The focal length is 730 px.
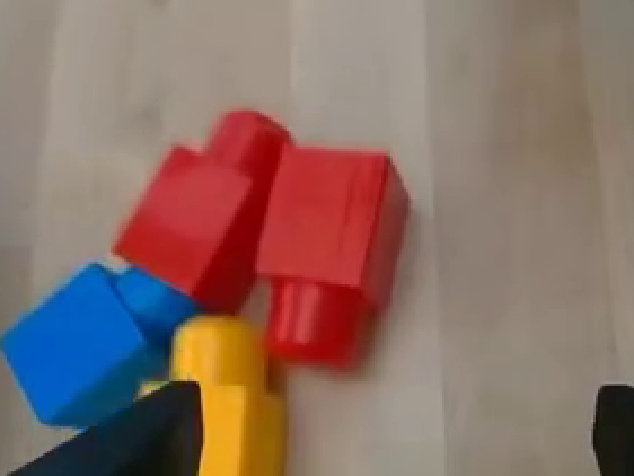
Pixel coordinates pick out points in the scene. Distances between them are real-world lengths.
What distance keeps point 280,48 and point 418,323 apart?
108 millimetres

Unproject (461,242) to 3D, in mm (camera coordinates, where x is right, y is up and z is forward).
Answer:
(42, -2, 213)

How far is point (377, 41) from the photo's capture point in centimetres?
24.4

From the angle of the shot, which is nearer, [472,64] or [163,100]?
[472,64]

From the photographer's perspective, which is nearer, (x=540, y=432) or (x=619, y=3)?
(x=540, y=432)

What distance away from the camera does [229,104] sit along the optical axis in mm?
253

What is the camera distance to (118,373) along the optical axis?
201mm

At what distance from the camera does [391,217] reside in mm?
204

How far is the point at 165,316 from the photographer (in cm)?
20.5

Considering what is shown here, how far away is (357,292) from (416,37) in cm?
9.7

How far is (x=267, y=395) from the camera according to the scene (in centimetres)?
19.8

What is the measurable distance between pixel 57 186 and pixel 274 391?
0.371ft

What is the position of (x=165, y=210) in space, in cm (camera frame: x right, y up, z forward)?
(-4.2, 0.7, 20.9)

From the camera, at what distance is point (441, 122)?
22.8 centimetres

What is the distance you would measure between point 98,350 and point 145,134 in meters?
0.089

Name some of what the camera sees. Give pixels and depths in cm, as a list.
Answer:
- yellow block [229,427]: 18.3 cm

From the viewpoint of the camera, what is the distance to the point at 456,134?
22.5 centimetres

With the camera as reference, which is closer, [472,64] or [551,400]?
[551,400]
